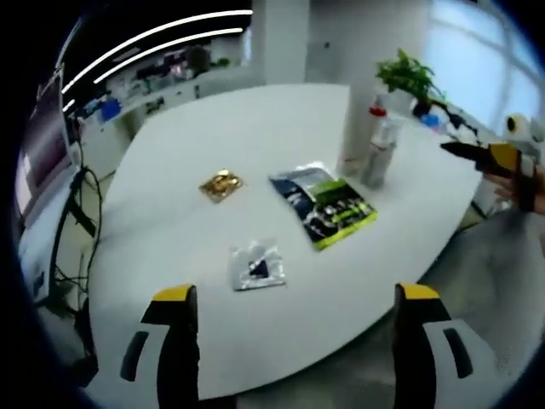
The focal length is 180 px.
Estimate the distance between the camera and the surface at (370, 237).
A. 138 mm
B. 233 mm
B
How far back from the lens is the surface at (367, 222)?
A. 249 mm
B. 69 mm
C. 131 mm
D. 36 mm
A
Relative to the camera, is the surface at (365, 312) nearer than the surface at (236, 226)?
A. Yes
B. No
A
Out of the surface at (273, 229) and the surface at (193, 314), which is closer in?
A. the surface at (193, 314)
B. the surface at (273, 229)
A
